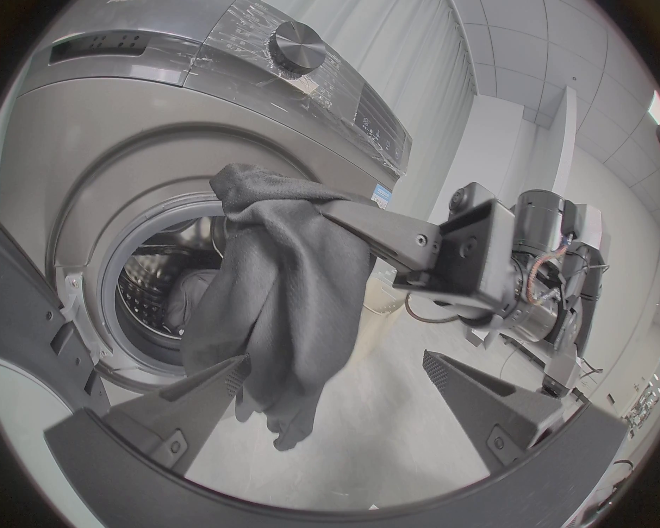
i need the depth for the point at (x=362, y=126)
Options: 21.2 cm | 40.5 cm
21.2 cm

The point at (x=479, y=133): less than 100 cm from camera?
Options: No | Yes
No

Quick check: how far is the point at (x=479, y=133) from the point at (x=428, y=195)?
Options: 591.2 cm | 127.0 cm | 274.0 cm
127.0 cm

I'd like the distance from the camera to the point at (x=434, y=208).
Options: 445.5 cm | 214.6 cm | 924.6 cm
214.6 cm

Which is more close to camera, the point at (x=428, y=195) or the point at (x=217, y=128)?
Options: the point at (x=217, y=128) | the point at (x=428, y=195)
the point at (x=217, y=128)

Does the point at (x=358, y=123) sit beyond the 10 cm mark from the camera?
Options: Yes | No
Yes

